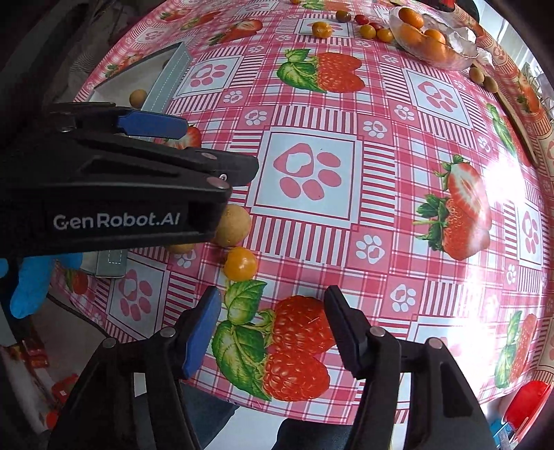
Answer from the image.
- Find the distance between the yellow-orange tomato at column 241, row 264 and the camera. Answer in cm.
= 12.1
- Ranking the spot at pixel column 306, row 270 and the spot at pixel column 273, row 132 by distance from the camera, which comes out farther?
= spot at pixel column 273, row 132
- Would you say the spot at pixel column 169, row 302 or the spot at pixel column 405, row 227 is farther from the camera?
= spot at pixel column 169, row 302
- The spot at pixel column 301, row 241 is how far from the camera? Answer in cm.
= 13.4
